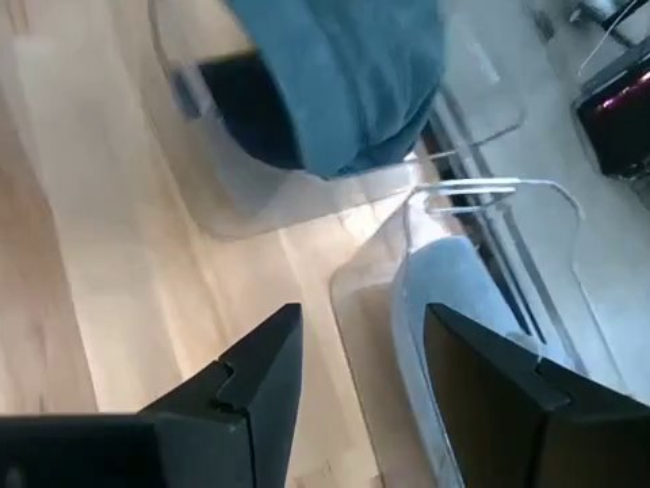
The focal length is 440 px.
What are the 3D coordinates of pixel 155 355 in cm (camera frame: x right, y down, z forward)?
(-9.6, 6.3, 24.8)

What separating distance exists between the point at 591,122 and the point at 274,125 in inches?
109.35

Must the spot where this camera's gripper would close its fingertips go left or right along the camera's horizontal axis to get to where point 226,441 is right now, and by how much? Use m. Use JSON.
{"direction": "left", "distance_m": 0.023}

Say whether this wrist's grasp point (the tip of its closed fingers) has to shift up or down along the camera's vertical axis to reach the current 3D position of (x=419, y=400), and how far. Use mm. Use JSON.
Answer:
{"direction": "down", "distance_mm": 67}

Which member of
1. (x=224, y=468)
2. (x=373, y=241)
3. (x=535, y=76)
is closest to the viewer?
(x=224, y=468)

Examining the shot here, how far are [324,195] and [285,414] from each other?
0.276 meters

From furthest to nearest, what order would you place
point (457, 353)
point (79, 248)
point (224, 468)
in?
point (79, 248) → point (457, 353) → point (224, 468)

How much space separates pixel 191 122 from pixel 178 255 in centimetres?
10.3

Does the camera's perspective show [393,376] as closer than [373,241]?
Yes

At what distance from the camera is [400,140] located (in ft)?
1.036

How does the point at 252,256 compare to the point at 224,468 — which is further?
the point at 252,256

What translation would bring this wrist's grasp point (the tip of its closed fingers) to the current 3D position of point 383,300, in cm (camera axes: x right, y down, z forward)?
(3.3, 2.4, 22.8)

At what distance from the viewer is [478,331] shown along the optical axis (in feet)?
0.285

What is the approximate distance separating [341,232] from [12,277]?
0.212m

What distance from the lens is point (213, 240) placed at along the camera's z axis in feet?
0.957

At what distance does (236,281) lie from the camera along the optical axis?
288mm

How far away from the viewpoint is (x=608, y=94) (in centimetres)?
242.7

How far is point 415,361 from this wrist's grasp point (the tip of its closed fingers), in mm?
145

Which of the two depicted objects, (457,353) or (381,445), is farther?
(381,445)

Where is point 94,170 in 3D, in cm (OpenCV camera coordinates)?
(-14.3, -4.6, 27.3)

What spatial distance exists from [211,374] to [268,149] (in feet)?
0.745

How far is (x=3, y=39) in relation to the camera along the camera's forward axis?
0.911 feet

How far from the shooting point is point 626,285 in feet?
6.988

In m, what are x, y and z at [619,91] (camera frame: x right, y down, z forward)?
(1.619, -0.838, 2.379)

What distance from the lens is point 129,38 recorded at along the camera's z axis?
321 millimetres

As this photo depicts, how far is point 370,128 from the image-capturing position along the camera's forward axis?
29.5cm

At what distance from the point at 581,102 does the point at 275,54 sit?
2909mm
